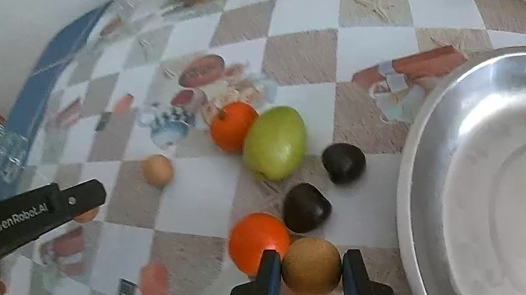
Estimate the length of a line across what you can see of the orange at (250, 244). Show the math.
Real span ~ 3.5 cm
Edge pixels: (231, 258), (282, 223)
Apparent span = sqrt((282 - 231)**2 + (258 - 223)**2) = 62 px
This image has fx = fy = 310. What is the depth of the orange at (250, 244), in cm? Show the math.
Depth = focal length * real span / apparent span = 310 * 3.5 / 62 = 17.5 cm
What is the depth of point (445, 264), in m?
0.158
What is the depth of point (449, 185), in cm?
17.7
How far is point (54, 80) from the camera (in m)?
0.399
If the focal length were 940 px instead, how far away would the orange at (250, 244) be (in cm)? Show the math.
Depth = focal length * real span / apparent span = 940 * 3.5 / 62 = 53.1 cm
